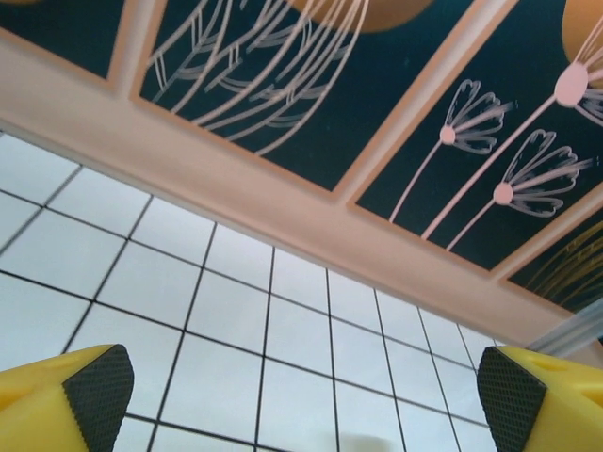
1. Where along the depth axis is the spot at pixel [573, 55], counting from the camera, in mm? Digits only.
460
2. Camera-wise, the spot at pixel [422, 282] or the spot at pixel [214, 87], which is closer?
spot at pixel [214, 87]
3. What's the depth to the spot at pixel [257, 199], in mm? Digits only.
591
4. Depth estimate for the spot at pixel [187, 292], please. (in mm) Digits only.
455
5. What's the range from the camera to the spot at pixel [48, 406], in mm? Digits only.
65
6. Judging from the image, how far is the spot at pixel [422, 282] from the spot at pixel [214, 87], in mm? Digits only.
502
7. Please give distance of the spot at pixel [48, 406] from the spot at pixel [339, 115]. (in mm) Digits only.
491
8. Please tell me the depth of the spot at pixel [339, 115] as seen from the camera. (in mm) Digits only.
509
